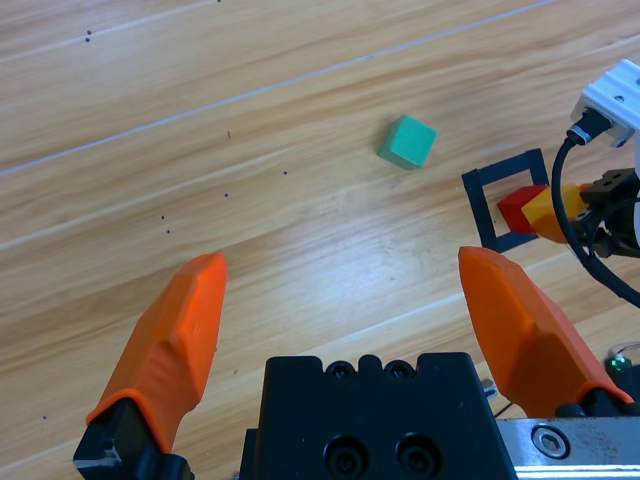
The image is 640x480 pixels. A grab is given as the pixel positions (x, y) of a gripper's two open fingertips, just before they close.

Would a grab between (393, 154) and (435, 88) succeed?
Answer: No

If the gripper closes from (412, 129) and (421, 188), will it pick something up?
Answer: No

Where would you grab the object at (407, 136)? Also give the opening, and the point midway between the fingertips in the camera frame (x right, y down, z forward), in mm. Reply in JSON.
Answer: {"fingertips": [[386, 179], [418, 111]], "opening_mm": 81, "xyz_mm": [90, -105, 424]}

